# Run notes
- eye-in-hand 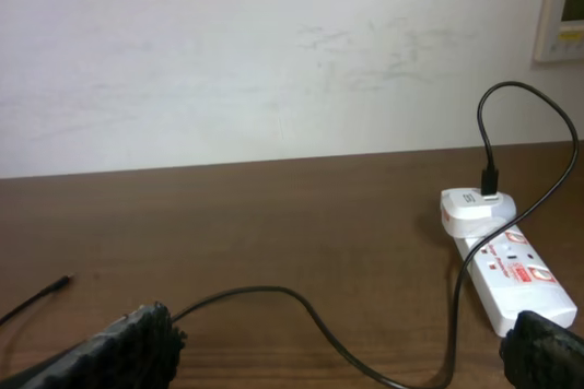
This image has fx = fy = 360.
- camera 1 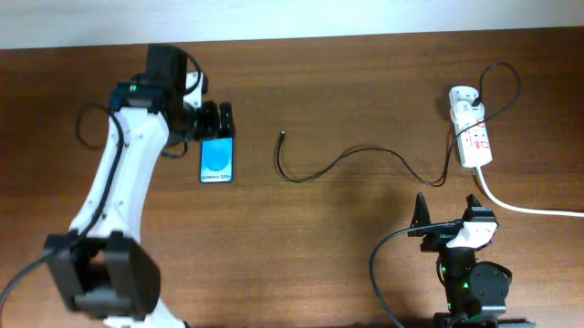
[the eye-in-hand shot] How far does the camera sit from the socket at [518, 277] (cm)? Its depth is about 30.5cm.
